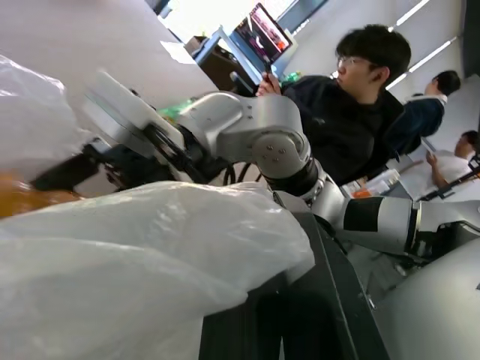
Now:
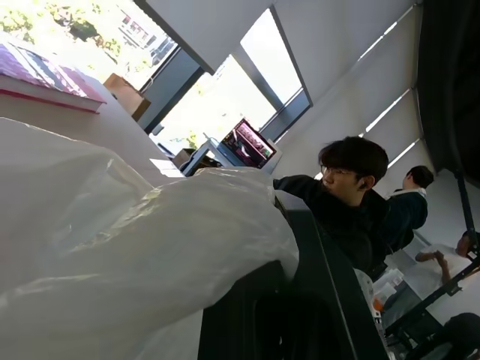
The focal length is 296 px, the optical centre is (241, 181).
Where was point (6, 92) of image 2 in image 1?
out of view
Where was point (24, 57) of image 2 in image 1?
out of view
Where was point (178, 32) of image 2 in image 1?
out of view
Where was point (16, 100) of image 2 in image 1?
out of view
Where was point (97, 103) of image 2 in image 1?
out of view
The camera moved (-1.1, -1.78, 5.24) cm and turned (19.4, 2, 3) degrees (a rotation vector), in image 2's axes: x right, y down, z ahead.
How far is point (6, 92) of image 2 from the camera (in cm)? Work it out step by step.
In image 1: out of view, so can't triangulate
Estimated depth ≈ 44.8 cm
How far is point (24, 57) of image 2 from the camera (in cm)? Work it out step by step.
In image 1: out of view, so can't triangulate
Estimated depth ≈ 52.8 cm
